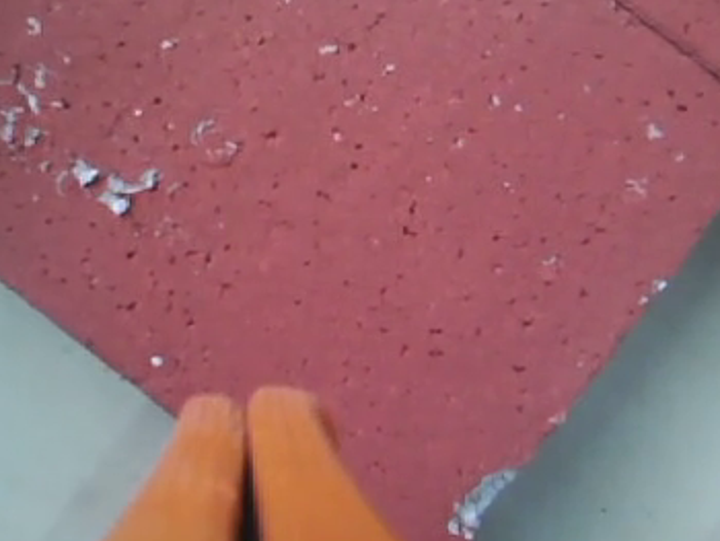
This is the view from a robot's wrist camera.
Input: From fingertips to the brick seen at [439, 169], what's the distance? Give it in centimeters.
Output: 9.8 cm
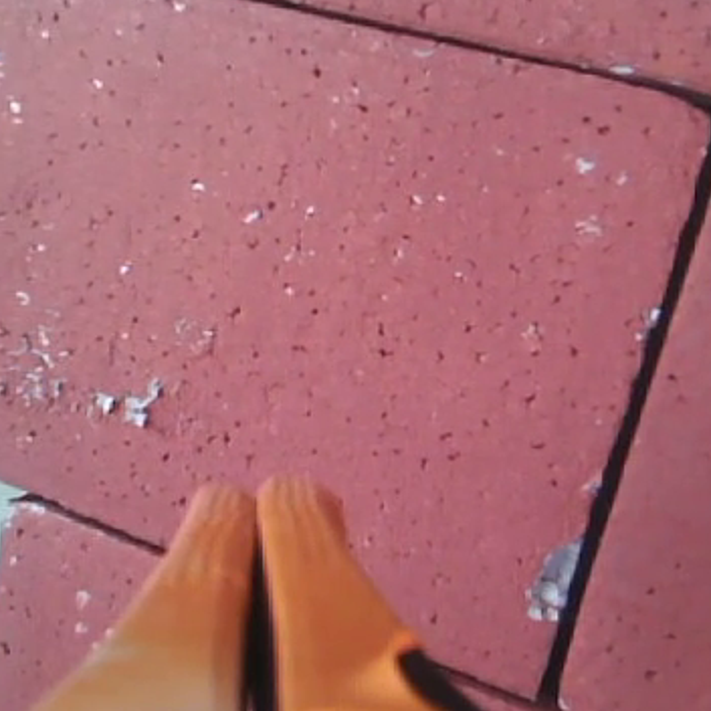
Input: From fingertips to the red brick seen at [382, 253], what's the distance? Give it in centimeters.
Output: 9.3 cm
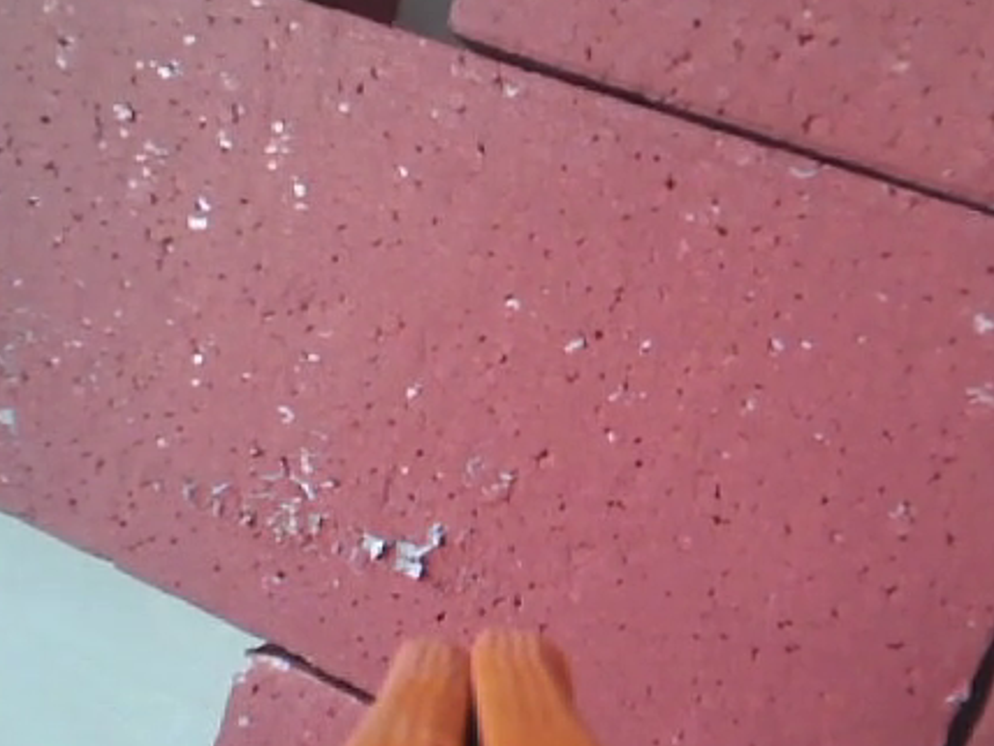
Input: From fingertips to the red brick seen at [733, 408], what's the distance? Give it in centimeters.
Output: 9.3 cm
